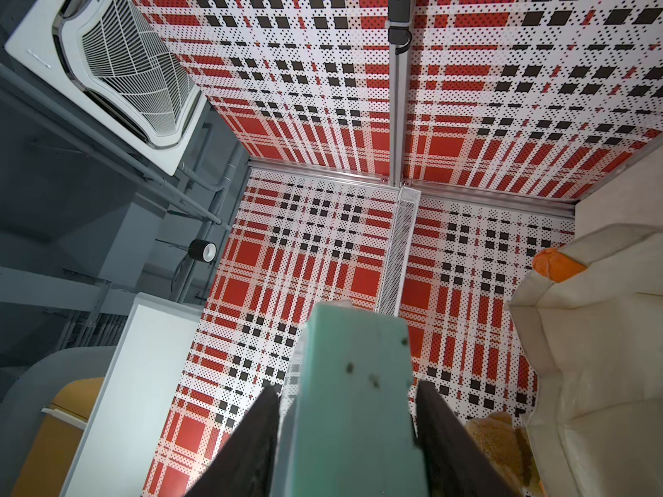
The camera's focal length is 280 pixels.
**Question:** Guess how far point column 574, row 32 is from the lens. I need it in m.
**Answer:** 0.380 metres.

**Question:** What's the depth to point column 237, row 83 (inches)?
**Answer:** 25.1 inches.

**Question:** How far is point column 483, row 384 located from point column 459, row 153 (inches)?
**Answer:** 20.6 inches.

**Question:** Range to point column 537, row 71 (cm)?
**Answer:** 44.2 centimetres.

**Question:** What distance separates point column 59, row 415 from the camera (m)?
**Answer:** 1.547 metres.

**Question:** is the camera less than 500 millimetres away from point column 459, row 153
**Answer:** No.

